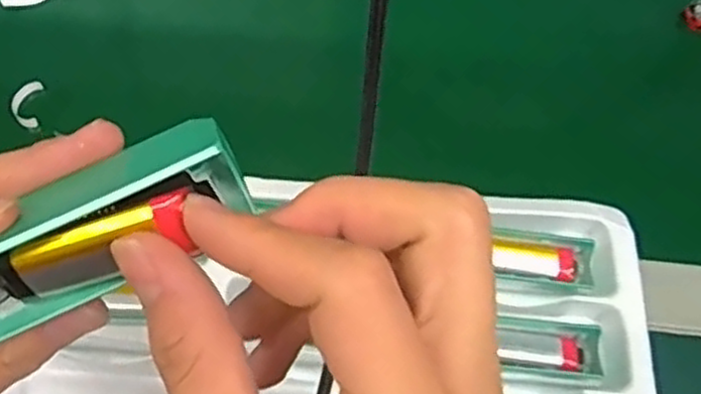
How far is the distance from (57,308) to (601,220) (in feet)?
1.103

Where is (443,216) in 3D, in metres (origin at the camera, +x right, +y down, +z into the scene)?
(0.020, 0.004, 0.174)

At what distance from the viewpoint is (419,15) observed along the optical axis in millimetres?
722

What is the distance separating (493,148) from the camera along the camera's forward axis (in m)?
0.697

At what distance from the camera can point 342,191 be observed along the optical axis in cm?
17.8

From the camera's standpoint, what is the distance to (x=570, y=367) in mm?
413

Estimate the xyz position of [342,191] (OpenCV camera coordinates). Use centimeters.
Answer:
(-0.3, -0.1, 17.8)

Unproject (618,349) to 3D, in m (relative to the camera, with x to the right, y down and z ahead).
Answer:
(0.139, 0.079, 0.423)

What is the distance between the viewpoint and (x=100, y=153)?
0.636ft

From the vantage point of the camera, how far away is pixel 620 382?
0.413m

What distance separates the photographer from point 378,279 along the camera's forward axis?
15.8 centimetres

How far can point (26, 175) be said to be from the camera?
19.2 cm

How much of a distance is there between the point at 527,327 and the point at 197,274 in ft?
0.947

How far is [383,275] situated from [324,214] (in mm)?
25

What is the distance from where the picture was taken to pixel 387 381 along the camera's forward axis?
15.3cm

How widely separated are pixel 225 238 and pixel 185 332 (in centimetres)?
2.3
